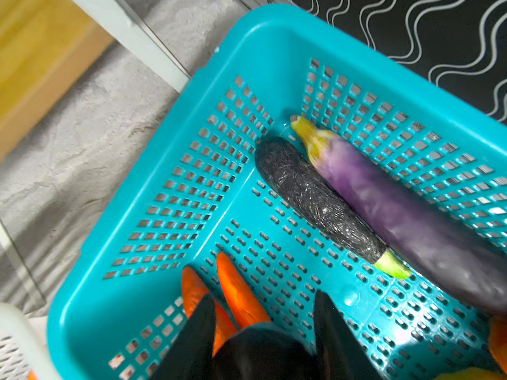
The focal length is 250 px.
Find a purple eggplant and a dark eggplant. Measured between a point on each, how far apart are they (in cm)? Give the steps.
Purple eggplant: pixel (443, 250), depth ≈ 17.7 cm
Dark eggplant: pixel (288, 173), depth ≈ 20.9 cm
Gap in the image plane ≈ 12.0 cm
Depth gap = 20.9 - 17.7 = 3.2 cm
Distance = sqrt(gap in the image plane^2 + depth gap^2) = sqrt(12.0^2 + 3.2^2) = 12.4 cm
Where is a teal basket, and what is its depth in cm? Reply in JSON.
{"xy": [194, 205], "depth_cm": 21.7}
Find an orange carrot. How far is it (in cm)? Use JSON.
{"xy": [244, 305], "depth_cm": 21.8}
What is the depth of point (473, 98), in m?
0.210
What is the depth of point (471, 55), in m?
0.180
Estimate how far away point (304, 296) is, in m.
0.235
